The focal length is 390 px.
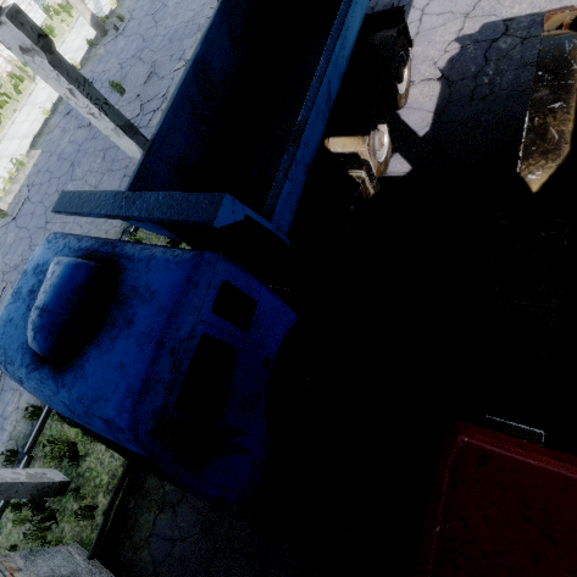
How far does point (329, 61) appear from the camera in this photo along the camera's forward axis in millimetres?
4832

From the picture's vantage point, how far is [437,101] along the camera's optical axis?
7.58 m

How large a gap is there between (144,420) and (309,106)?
3872mm

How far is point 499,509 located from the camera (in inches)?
76.3

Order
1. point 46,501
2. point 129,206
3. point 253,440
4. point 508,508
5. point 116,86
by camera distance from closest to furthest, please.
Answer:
point 508,508 → point 129,206 → point 253,440 → point 46,501 → point 116,86

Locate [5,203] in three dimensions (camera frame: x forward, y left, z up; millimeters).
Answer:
(14174, 10840, 3270)

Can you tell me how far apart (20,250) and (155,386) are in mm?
12179

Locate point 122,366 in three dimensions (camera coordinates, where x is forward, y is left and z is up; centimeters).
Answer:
(329, 143, -66)

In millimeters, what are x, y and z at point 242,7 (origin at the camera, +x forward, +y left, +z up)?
(7027, 884, 5224)

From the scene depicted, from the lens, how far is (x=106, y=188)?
1151cm

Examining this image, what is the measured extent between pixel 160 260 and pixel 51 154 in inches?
548

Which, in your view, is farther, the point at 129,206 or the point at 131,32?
the point at 131,32

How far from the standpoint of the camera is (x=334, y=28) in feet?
16.5

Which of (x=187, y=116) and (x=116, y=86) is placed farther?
(x=116, y=86)

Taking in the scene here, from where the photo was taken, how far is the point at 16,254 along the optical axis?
12.3m

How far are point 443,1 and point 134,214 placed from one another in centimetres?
868

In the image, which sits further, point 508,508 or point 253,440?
point 253,440

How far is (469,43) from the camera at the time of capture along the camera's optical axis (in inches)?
307

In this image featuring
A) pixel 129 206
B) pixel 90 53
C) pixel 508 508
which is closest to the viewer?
pixel 508 508

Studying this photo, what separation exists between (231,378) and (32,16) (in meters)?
27.8

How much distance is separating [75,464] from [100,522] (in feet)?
4.65

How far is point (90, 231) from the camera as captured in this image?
11.0 meters

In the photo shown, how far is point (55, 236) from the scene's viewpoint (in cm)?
466
